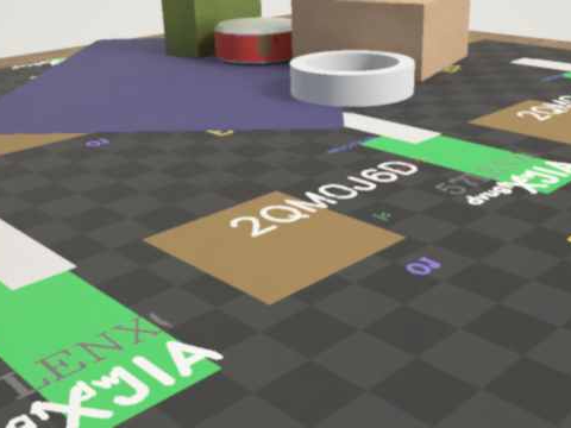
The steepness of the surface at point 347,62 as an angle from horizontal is 90°.
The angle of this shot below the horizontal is 23°.
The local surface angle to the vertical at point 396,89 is 0°.
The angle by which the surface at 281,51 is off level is 90°.
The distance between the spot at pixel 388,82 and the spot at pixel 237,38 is 8 in.
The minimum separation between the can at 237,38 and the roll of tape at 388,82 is 3 in.
